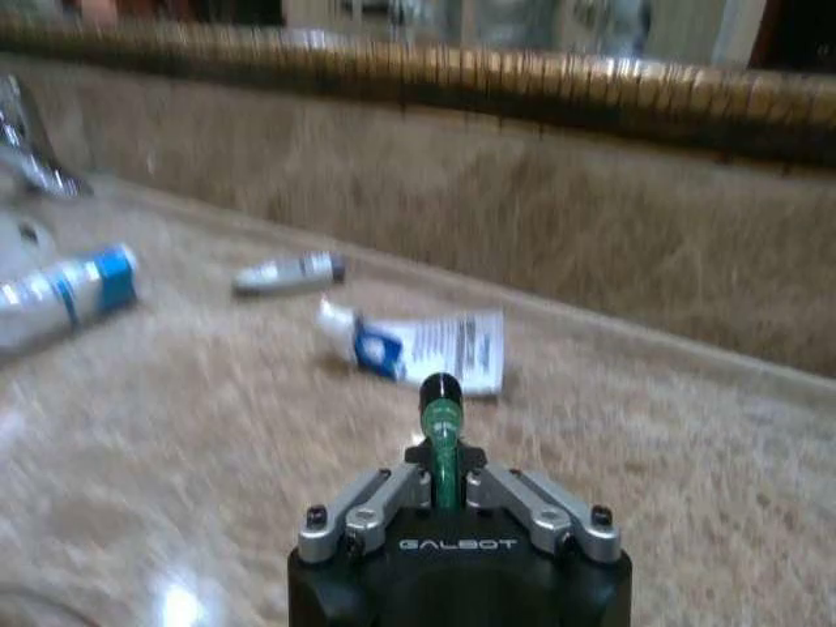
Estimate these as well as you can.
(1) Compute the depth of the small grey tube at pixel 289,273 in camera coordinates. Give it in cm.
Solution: 43.0cm.
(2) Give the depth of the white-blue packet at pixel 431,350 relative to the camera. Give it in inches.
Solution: 13.5in.
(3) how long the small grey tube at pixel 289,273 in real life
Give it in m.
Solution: 0.112m.
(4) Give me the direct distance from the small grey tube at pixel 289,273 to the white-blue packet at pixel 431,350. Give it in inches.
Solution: 6.9in.
